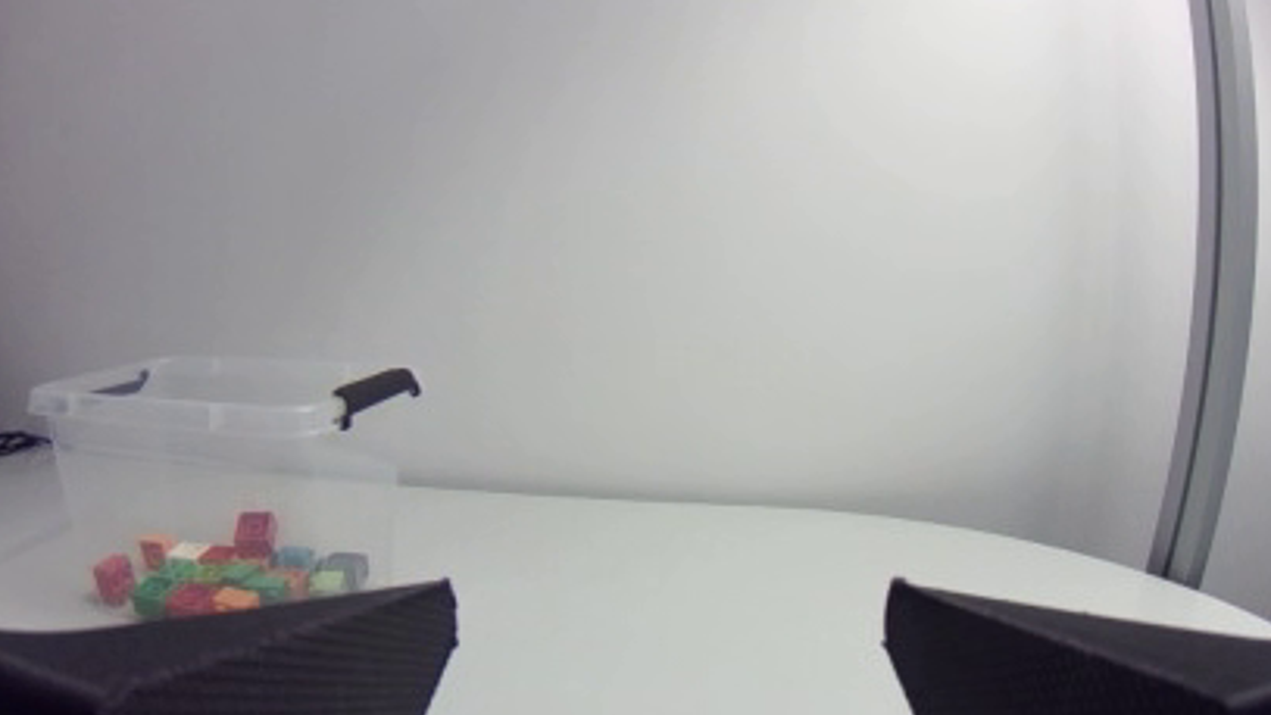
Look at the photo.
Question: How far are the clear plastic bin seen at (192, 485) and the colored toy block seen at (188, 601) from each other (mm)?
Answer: 96mm.

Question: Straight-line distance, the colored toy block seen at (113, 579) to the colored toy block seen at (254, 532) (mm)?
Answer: 173mm.

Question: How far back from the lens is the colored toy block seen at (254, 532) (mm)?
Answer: 377mm.

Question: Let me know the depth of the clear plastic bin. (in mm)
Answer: 369mm.

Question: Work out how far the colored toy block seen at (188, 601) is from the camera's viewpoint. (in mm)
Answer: 397mm.

